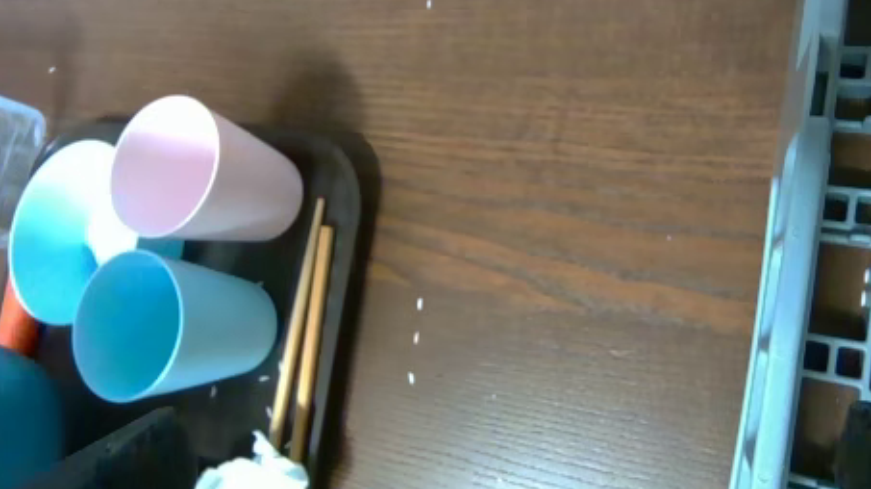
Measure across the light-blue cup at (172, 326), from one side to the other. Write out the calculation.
True span: about 7.2 cm
Edge pixels: (157, 257), (187, 388)
Span in the image = sqrt((187 - 157)^2 + (388 - 257)^2) = 134 px
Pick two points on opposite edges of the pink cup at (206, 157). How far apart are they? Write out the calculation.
True span: about 6.9 cm
Edge pixels: (206, 108), (206, 237)
Span in the image = 237 - 108 = 129 px
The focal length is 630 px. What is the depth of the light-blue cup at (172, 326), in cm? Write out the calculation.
Distance from the camera = focal length * true span / span in the image = 630 * 7.2 / 134 = 33.9 cm
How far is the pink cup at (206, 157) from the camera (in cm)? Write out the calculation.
Distance from the camera = focal length * true span / span in the image = 630 * 6.9 / 129 = 33.7 cm
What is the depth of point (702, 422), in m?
0.299
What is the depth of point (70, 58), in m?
0.502
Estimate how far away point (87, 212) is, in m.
0.445
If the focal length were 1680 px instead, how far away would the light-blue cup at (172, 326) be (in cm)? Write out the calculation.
Distance from the camera = focal length * true span / span in the image = 1680 * 7.2 / 134 = 90.3 cm
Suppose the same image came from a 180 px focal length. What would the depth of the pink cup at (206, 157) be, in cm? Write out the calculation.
Distance from the camera = focal length * true span / span in the image = 180 * 6.9 / 129 = 9.6 cm
